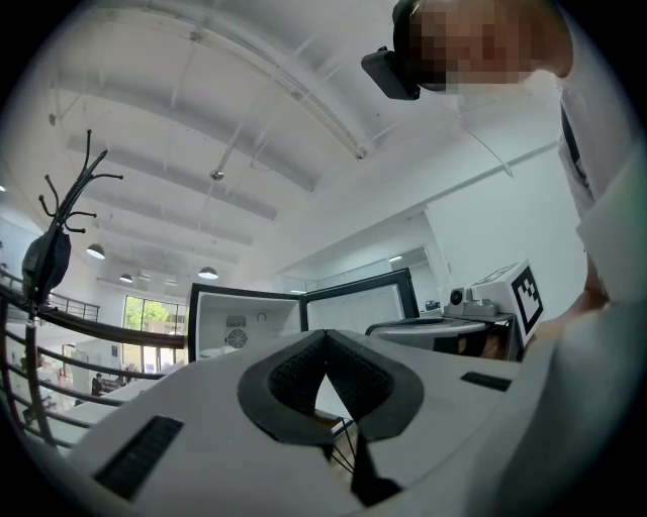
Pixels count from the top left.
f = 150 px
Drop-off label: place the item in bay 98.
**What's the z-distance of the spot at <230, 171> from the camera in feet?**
8.9

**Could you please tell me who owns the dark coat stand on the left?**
I'm sorry, but the photo can't show who owns the coat stand.

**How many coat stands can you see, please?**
One coat stand.

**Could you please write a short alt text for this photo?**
A wide-angle view from a gripper with black jaws in a bright white room, with a person leaning in at the upper right.

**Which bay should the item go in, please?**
Bay 98.

